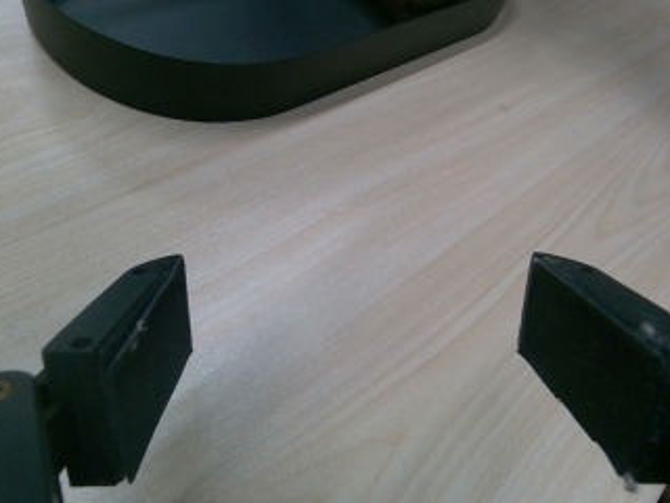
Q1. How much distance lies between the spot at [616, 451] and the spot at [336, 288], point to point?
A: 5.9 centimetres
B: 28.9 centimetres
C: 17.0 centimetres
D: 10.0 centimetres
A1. D

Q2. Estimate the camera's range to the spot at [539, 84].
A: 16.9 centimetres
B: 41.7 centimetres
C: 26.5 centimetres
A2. C

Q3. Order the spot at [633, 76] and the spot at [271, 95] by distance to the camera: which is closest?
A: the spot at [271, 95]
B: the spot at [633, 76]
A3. A

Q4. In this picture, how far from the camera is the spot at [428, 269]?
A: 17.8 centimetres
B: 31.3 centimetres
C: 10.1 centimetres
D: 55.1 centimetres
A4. A

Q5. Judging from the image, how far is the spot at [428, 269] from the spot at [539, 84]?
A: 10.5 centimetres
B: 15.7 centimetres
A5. B

